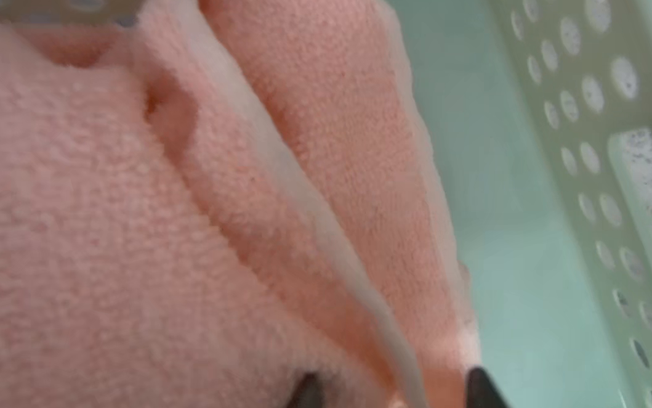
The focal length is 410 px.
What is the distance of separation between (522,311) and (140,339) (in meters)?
0.12

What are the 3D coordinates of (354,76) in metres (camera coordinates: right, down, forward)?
(0.007, -0.030, 0.101)

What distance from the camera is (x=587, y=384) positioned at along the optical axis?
0.14 meters

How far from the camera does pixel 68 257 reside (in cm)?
9.0

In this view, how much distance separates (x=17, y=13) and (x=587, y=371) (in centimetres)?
21.0

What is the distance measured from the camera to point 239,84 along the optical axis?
90 mm

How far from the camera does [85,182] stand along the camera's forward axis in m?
0.09

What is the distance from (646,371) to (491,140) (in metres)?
0.08

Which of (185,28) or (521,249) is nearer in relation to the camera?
(185,28)

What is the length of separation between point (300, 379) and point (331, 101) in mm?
58

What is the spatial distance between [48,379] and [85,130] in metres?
0.04

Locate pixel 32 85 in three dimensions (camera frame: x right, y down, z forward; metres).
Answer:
(-0.059, -0.023, 0.094)

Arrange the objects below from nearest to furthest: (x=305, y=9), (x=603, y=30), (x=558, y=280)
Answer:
(x=603, y=30)
(x=305, y=9)
(x=558, y=280)

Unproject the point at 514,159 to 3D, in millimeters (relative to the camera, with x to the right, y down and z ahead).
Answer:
(71, -15, 145)

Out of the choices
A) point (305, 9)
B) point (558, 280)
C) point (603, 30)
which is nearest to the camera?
point (603, 30)

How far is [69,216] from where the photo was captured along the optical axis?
9.0cm

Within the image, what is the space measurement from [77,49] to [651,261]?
0.15m

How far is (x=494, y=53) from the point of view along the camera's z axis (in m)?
0.14

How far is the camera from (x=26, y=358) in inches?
3.51

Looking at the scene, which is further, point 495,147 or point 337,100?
point 495,147

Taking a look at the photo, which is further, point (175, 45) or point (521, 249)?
point (521, 249)

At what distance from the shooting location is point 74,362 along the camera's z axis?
90mm

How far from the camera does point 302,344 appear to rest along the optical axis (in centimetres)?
9.3
